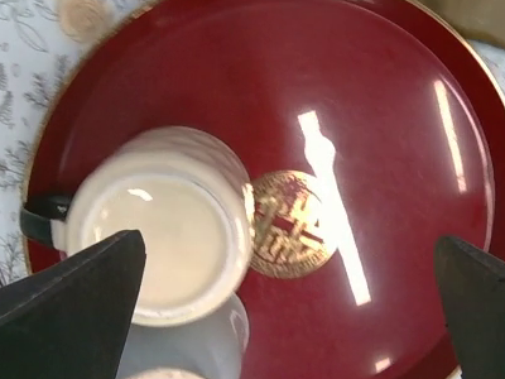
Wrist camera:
Q: If this shot were displayed unmirrored, unlike a selfie preview, is the black handle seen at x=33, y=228 on the left or right of the mug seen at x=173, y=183?
A: left
Q: Reading this photo right to left, which comes first, the black handle or the mug?
A: the mug
